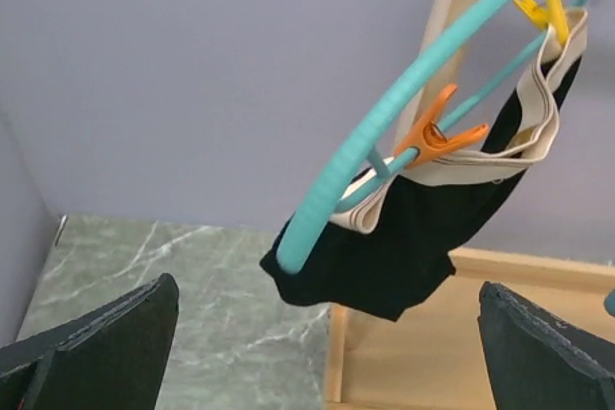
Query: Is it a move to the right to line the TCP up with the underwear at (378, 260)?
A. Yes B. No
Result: A.
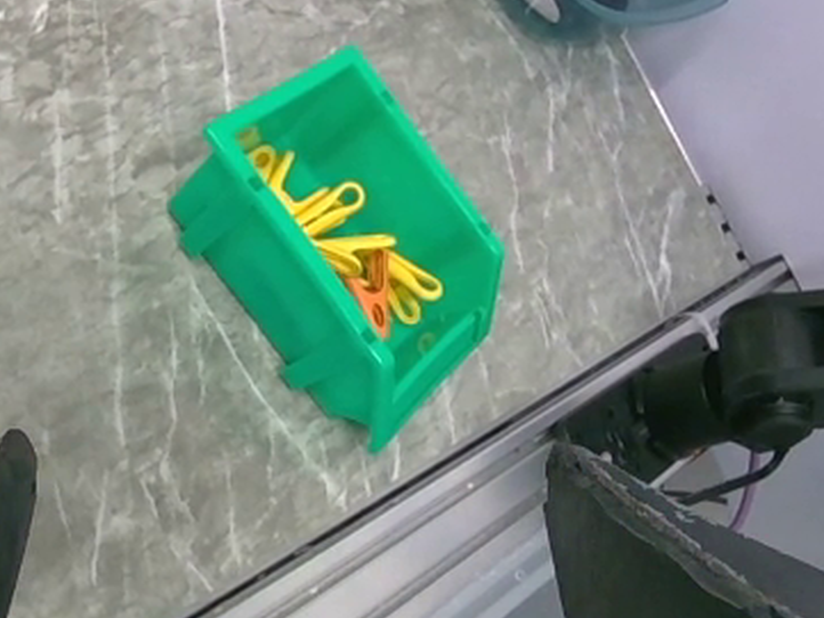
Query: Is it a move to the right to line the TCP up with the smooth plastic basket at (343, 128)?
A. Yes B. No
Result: A.
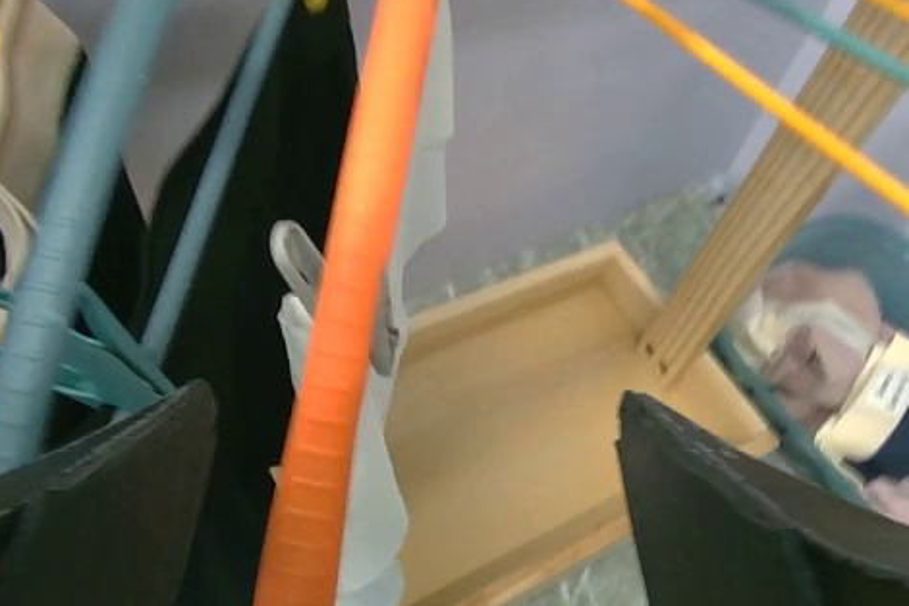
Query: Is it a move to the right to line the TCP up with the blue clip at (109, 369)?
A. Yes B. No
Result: B.
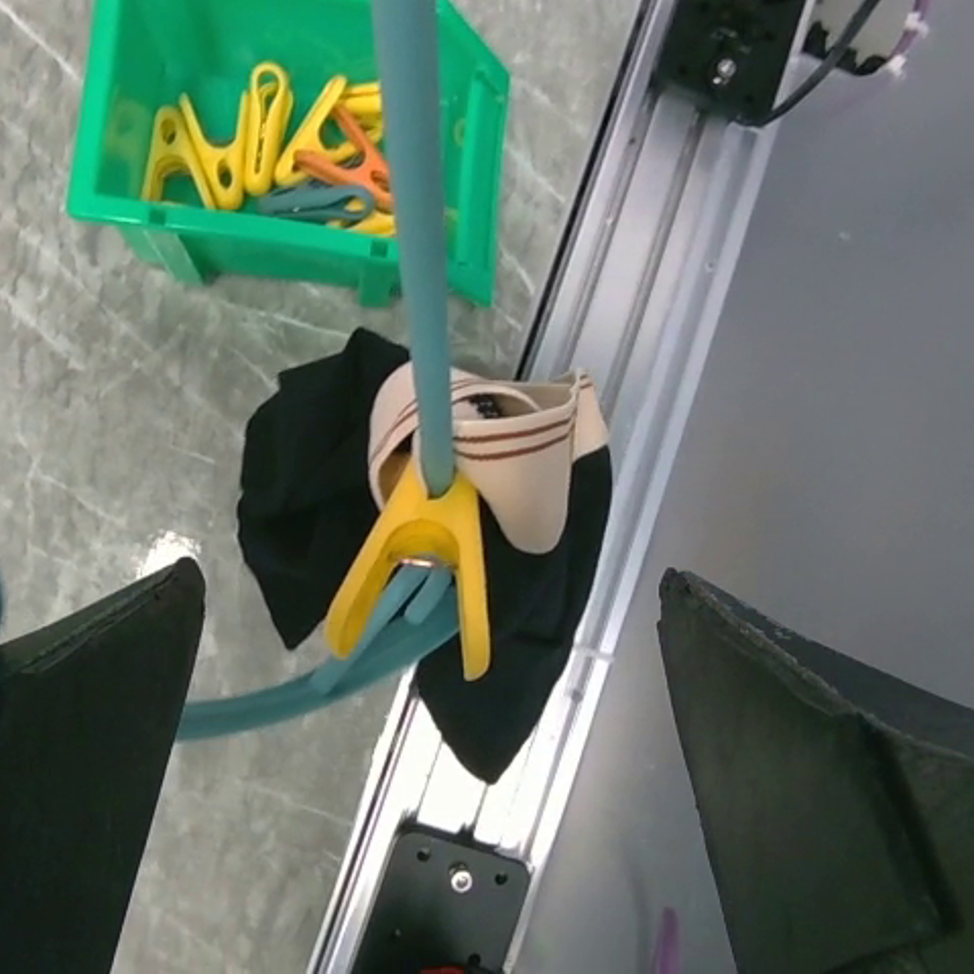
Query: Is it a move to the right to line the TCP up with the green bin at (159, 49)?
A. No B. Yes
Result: A.
